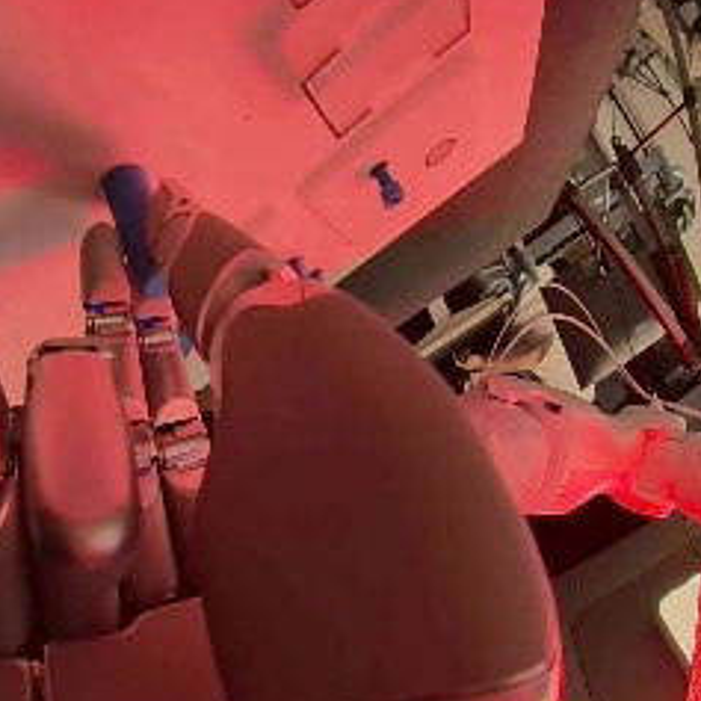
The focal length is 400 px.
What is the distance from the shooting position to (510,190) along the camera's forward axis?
1.447 ft

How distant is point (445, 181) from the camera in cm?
30.7

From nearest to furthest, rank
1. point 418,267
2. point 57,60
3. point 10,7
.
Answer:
point 10,7 → point 57,60 → point 418,267

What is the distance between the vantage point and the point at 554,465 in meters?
0.360

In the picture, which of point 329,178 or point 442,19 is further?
point 329,178

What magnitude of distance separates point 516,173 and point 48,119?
0.420 metres

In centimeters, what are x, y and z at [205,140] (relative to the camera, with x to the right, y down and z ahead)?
(-5.5, -6.9, 14.4)

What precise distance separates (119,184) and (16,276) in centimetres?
7.0

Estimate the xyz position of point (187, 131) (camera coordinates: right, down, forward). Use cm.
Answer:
(-5.9, -6.9, 13.5)

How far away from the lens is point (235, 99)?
0.444ft

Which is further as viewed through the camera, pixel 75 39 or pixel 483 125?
pixel 483 125

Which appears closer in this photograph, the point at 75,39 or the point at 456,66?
the point at 75,39

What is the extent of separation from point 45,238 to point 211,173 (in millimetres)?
75

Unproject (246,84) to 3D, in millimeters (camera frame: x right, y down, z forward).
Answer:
(-35, -81, 133)

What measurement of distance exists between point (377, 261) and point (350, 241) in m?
0.098

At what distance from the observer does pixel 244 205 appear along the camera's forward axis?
19.3 centimetres

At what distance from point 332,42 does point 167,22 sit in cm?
5.4

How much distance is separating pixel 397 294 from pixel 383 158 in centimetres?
33.4

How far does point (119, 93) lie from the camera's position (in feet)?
0.336

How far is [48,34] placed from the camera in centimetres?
7.2

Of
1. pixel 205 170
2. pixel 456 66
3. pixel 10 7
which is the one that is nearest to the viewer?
pixel 10 7

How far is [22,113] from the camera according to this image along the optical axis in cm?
8.3

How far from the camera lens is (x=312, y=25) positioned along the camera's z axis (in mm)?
115
